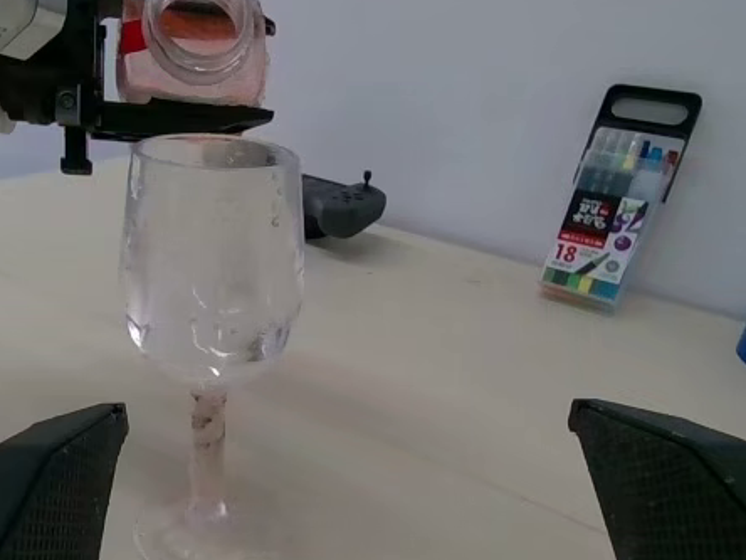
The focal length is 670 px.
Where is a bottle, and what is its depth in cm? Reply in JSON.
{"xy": [194, 29], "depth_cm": 26.0}
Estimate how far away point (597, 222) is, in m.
0.583
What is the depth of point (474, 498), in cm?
34.3
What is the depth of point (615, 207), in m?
0.579
